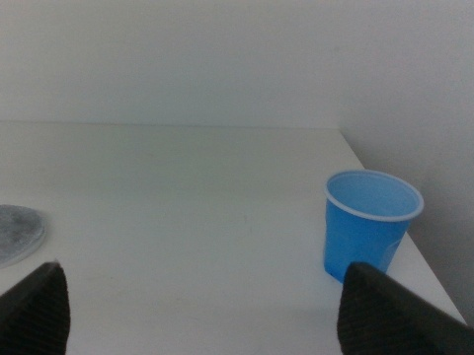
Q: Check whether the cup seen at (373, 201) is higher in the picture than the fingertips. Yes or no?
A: Yes.
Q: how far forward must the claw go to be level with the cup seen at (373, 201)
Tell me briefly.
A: The axial distance from the jaws to the cup seen at (373, 201) is 0.235 metres.
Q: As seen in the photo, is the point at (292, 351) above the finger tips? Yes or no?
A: No.
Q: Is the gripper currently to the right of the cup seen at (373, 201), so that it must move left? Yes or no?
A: No.
